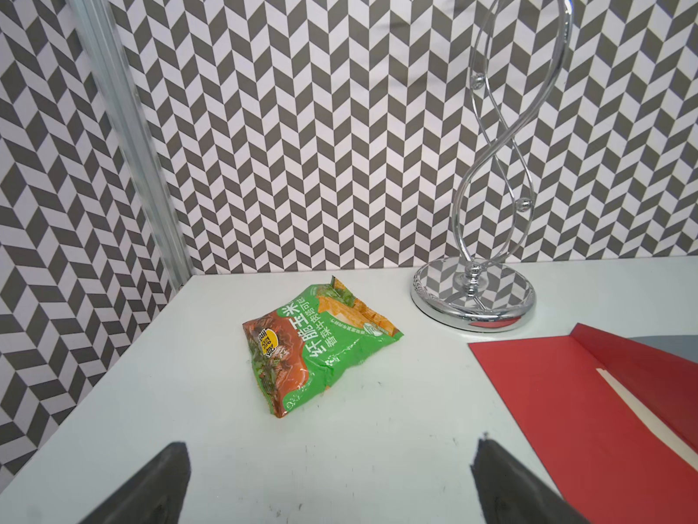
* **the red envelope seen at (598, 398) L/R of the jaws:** right
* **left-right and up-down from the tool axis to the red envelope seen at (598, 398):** 0.247 m to the right / 0.114 m down
